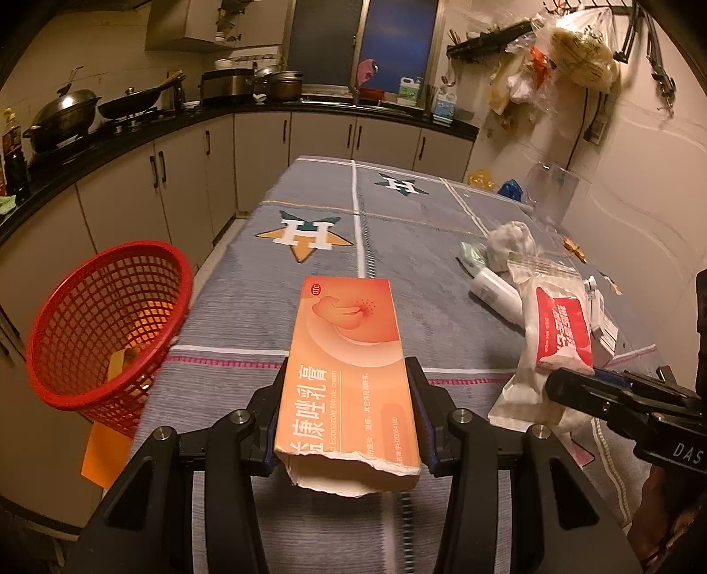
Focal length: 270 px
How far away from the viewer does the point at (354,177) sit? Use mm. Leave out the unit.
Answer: 476
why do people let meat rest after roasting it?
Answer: resting helps the meat hold on to its juices when you cut it.
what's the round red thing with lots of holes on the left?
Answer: a plastic basket
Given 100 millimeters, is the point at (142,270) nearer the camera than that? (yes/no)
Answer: no
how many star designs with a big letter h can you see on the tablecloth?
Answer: two
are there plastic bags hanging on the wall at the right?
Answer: yes, there are
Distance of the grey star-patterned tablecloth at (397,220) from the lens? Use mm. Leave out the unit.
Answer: 361
